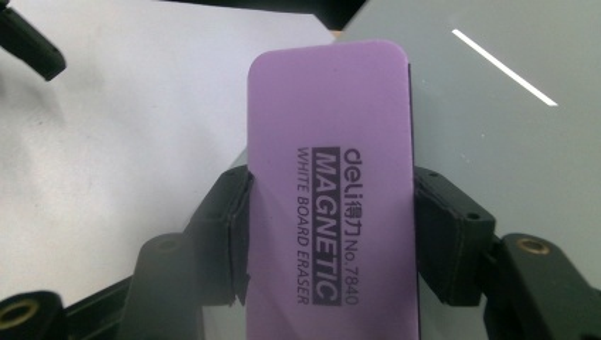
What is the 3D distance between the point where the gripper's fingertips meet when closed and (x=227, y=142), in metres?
0.169

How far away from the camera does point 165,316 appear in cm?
4.8

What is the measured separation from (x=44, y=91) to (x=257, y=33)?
0.241 m

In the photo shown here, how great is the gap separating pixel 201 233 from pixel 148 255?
11 millimetres

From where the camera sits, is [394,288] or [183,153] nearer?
[394,288]

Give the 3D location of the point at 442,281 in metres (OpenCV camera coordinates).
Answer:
(0.033, 0.026, 0.072)

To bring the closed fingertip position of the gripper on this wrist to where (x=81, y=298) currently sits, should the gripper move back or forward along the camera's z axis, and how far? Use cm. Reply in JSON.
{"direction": "forward", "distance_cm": 4.8}

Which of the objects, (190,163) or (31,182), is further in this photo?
(190,163)

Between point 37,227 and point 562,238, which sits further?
point 37,227

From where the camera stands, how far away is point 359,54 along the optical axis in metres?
0.083

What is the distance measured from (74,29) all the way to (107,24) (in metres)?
0.029

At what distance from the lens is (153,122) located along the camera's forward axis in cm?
24.7

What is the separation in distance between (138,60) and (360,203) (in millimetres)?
285

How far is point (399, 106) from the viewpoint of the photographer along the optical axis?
0.081m

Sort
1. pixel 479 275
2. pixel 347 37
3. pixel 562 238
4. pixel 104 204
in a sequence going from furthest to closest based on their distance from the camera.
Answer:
pixel 104 204 > pixel 347 37 > pixel 562 238 > pixel 479 275

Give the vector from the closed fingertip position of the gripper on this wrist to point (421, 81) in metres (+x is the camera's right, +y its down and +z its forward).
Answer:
(0.042, -0.043, 0.015)

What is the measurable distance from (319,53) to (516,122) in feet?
0.279

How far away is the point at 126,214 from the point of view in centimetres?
19.5

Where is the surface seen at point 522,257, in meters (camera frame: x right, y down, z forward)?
(0.043, 0.017, 0.059)

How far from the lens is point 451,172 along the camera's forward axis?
11.9 centimetres

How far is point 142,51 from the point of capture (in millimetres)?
294

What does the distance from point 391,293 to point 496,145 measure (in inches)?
3.03

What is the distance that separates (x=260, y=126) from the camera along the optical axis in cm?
8.7

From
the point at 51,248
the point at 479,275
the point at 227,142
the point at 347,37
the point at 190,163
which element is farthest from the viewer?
the point at 227,142

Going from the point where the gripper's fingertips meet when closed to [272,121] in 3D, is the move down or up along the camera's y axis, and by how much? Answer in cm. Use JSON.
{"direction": "up", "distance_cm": 2.0}

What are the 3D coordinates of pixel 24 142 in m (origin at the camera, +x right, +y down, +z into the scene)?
(-0.179, -0.018, 0.199)

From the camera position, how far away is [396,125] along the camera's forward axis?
80 millimetres
